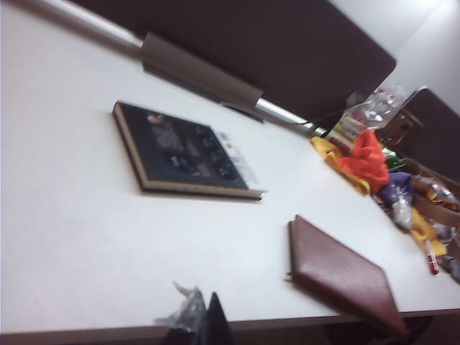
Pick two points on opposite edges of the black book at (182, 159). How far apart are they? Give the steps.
Real size ≈ 23.8 cm
Edge pixels: (124, 143), (255, 180)
Apparent size = sqrt((255 - 124)^2 + (180 - 143)^2) = 136 px
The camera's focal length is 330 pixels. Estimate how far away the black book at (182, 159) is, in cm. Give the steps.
Distance from the camera = focal length * real size / apparent size = 330 * 23.8 / 136 = 57.8 cm
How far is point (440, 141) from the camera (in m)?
1.521
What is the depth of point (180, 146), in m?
0.535
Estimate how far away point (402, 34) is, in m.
1.462
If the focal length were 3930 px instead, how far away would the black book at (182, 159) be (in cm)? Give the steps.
Distance from the camera = focal length * real size / apparent size = 3930 * 23.8 / 136 = 687.8 cm
